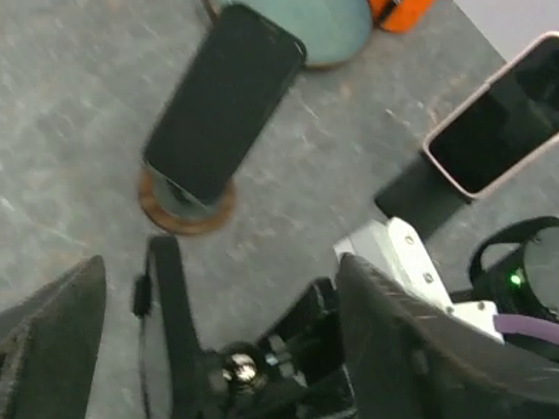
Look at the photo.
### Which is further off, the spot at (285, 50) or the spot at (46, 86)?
spot at (46, 86)

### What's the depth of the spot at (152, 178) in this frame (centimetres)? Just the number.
50.5

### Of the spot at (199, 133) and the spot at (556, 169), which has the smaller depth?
spot at (199, 133)

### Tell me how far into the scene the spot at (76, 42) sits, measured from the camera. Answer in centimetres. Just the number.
56.0

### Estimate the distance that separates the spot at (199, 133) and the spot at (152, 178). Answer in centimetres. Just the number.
9.3

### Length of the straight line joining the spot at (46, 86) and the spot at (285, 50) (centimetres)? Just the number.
25.8

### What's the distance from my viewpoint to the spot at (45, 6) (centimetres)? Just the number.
56.7

